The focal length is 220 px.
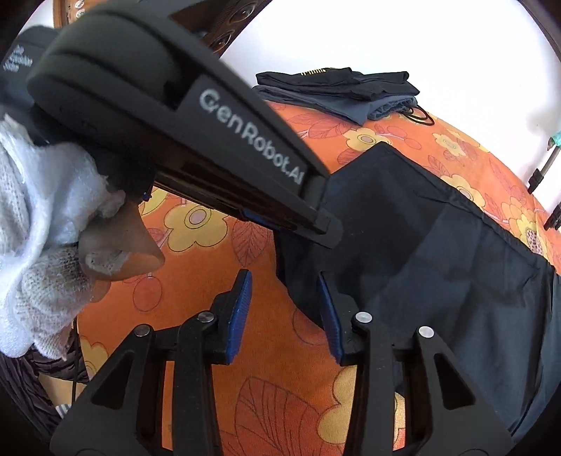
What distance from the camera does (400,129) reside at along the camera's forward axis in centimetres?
28.1

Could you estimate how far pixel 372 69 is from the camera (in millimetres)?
376

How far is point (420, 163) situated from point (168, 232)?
0.29 metres

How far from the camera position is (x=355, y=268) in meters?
0.14

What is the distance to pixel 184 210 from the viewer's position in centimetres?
17.9

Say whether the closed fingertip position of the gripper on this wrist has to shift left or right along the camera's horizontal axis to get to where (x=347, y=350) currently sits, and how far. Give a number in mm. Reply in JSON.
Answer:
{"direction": "right", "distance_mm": 21}

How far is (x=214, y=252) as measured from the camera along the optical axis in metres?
0.15

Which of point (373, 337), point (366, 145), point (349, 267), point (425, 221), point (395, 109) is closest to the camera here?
point (373, 337)

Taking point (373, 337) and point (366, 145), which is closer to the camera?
point (373, 337)

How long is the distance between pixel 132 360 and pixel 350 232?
0.15 metres

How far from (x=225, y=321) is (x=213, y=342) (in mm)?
11

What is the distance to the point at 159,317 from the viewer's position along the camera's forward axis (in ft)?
0.40

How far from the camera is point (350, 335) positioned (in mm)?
67

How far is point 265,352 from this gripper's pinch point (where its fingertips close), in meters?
0.05

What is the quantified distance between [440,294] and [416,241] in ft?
0.15

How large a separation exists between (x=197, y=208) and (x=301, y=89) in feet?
0.88

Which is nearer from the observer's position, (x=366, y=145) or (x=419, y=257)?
(x=419, y=257)

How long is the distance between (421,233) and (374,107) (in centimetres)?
21.7

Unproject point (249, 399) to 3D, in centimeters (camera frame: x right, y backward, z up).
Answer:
(-1.8, -9.2, -10.1)

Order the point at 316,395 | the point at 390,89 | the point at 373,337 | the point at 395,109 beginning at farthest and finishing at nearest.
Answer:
the point at 395,109 → the point at 390,89 → the point at 316,395 → the point at 373,337

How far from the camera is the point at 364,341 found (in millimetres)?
64

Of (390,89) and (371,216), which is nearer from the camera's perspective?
(371,216)

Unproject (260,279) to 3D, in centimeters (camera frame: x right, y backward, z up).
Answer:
(-1.4, -13.9, -3.8)

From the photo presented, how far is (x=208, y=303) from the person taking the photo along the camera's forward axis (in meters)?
0.13

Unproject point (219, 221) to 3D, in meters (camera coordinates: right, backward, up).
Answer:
(-0.050, -0.169, 0.001)

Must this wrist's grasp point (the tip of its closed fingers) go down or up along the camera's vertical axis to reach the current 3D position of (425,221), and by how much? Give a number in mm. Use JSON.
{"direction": "up", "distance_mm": 37}

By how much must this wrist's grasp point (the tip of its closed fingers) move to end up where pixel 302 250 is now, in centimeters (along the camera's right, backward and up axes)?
(1.3, -1.2, 1.8)
